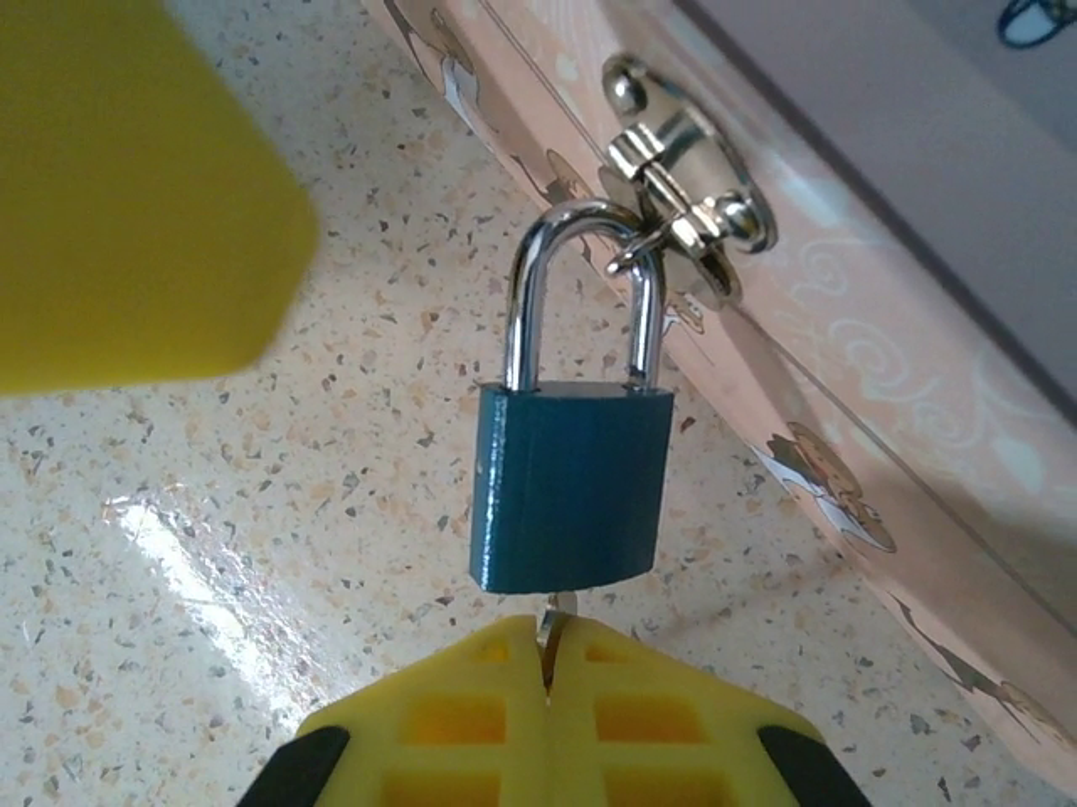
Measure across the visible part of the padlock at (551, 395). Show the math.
Real size ≈ 2.4 cm
Endpoints: (480, 391), (671, 404)
Size in the image = √((671 - 480)² + (404 - 391)²) = 191 px
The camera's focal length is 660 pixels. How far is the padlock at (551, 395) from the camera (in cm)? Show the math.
Depth = focal length × real size / size in the image = 660 × 2.4 / 191 = 8.3 cm
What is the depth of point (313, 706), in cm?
13.1
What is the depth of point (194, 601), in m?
0.135
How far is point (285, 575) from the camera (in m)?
0.134
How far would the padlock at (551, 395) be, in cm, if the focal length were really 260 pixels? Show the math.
Depth = focal length × real size / size in the image = 260 × 2.4 / 191 = 3.3 cm
